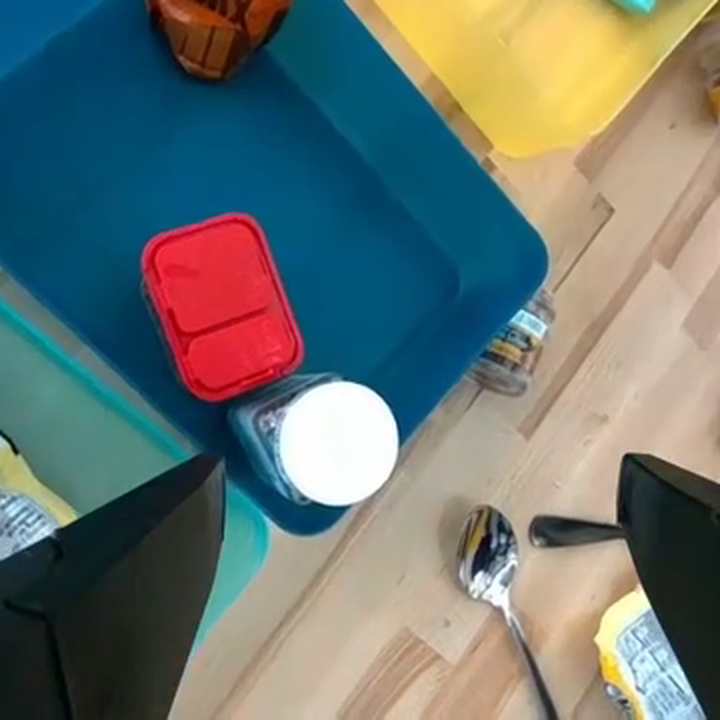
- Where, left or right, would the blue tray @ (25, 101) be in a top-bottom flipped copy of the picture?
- Left.
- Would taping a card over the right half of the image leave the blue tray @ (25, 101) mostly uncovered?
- Yes.
